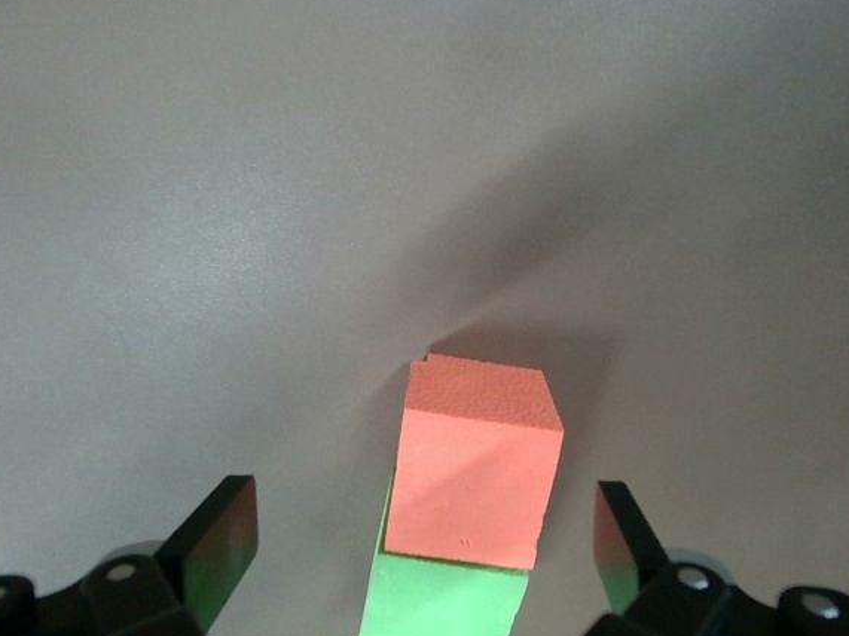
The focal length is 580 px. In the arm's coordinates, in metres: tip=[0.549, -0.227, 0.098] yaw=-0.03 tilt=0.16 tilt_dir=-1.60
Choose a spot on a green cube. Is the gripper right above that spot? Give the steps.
Green cube: pixel (445, 607)
Going straight down, the gripper lands at: (433, 434)
Error right in the image ≈ 0.002 m
Error up in the image ≈ -0.077 m
Image right, in the arm's axes = (cos(yaw), sin(yaw)) = (cos(-0.03), sin(-0.03)) = (1.000, -0.030)
Image up, in the arm's axes = (-sin(yaw), cos(yaw)) = (0.030, 1.000)
Move = error right × image right + error up × image up = 0.002 × (1.000, -0.030) + (-0.077) × (0.030, 1.000) = (0.000, -0.077) m
Goal = tip + move = (0.549, -0.227) + (0.000, -0.077) = (0.549, -0.304) m
Distance to move = √(0.000² + (-0.077)²) = 0.077 m
Lined up (within 0.02 m)? 0.077 ≥ 0.02, so no
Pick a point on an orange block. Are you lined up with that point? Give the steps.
Orange block: pixel (473, 473)
Going straight down, the gripper lands at: (433, 434)
Error right in the image ≈ 0.015 m
Error up in the image ≈ -0.017 m
Image right, in the arm's axes = (cos(yaw), sin(yaw)) = (cos(-0.03), sin(-0.03)) = (1.000, -0.030)
Image up, in the arm's axes = (-sin(yaw), cos(yaw)) = (0.030, 1.000)
Move = error right × image right + error up × image up = 0.015 × (1.000, -0.030) + (-0.017) × (0.030, 1.000) = (0.014, -0.017) m
Goal = tip + move = (0.549, -0.227) + (0.014, -0.017) = (0.563, -0.244) m
Distance to move = √(0.014² + (-0.017)²) = 0.022 m
Lined up (within 0.02 m)? 0.022 ≥ 0.02, so no
